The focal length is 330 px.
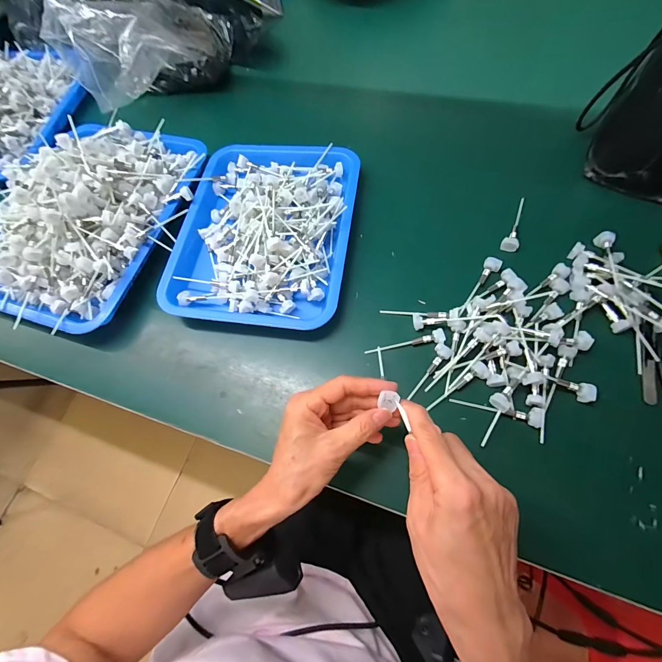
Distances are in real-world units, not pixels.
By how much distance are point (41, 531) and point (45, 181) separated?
130.7 cm

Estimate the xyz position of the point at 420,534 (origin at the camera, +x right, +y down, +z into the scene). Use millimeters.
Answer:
(58, 134, 219)

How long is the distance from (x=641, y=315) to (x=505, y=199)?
0.216 m

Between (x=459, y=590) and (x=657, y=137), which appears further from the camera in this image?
(x=657, y=137)

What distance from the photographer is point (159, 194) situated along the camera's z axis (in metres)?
0.464

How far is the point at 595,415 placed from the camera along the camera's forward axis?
331mm

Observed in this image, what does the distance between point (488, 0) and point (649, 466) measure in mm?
949

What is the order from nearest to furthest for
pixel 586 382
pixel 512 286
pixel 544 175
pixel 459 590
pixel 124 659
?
pixel 459 590 < pixel 124 659 < pixel 586 382 < pixel 512 286 < pixel 544 175

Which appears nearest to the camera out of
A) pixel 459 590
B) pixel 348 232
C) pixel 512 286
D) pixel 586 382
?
pixel 459 590

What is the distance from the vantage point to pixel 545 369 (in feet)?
1.136

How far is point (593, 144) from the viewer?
434mm

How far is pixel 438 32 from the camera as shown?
779 millimetres

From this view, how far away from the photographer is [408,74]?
0.849 m

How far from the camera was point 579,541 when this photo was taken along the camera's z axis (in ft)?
0.971

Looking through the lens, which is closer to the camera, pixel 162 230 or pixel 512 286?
pixel 512 286

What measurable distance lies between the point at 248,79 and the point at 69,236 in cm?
47.4

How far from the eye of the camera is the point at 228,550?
0.262 m

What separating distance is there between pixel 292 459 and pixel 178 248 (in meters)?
0.324

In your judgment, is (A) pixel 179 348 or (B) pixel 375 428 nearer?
(B) pixel 375 428

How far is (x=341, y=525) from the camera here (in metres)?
0.455

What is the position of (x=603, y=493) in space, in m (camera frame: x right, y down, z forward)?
(0.254, 0.151, 0.312)

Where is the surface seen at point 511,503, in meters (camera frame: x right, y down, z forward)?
(0.120, 0.115, 0.222)

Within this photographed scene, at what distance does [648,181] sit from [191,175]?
23.24 inches
